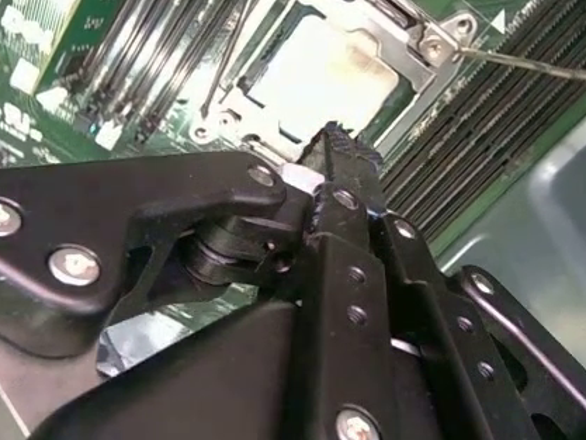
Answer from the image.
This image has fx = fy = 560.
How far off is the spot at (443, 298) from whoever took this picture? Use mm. I'd estimate 99 mm.
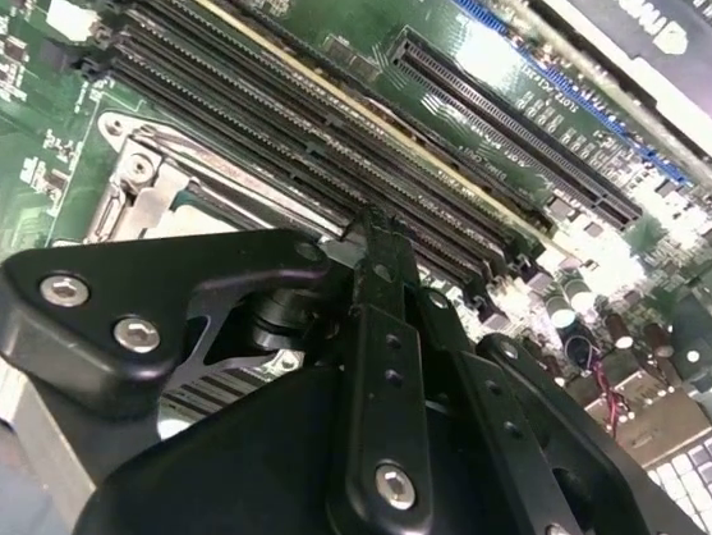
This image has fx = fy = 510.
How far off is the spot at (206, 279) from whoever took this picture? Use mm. I'd estimate 87 mm.
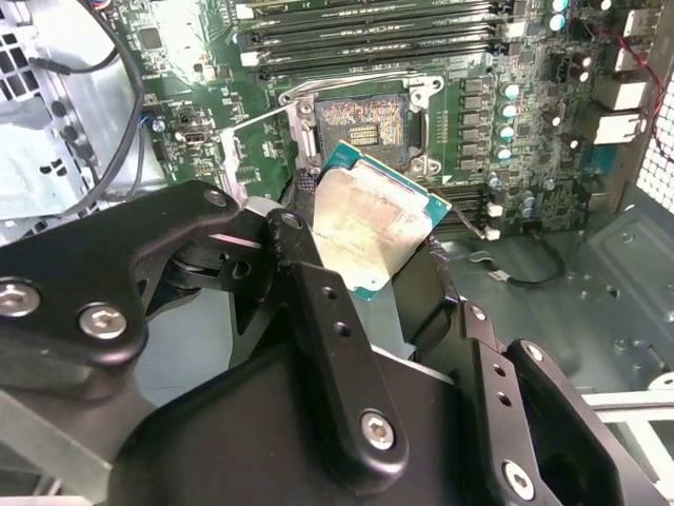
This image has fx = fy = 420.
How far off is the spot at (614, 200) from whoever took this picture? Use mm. I'd estimate 272 mm.
